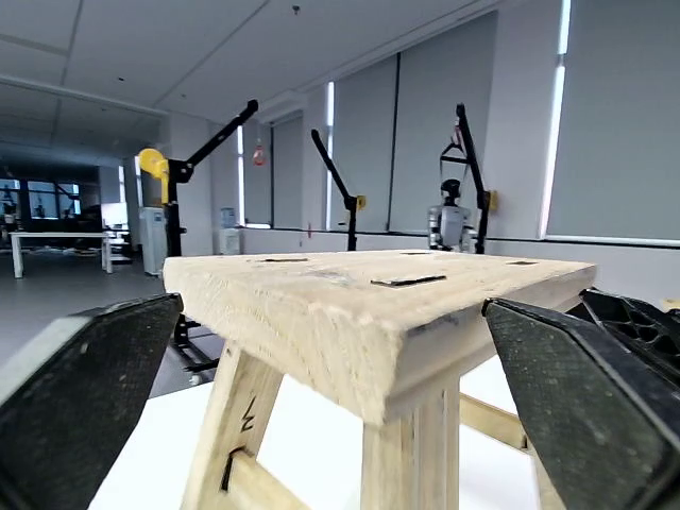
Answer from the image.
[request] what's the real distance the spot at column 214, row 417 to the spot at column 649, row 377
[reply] About 14.7 centimeters.
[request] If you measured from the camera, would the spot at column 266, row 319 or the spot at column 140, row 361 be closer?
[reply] The spot at column 140, row 361.
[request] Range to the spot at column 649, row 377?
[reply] About 5.4 centimeters.
